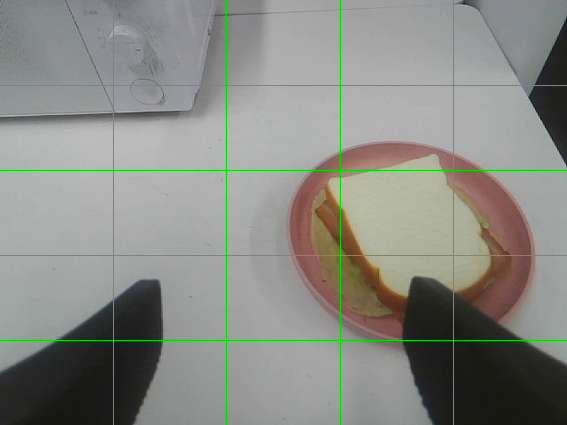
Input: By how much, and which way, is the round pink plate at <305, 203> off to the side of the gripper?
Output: From here, 2.7 cm right.
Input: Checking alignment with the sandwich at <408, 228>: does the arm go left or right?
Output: Right, no doubt.
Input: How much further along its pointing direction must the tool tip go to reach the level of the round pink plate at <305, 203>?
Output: 28.6 cm more.
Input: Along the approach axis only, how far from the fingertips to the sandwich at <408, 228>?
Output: The sandwich at <408, 228>: 22.1 cm.
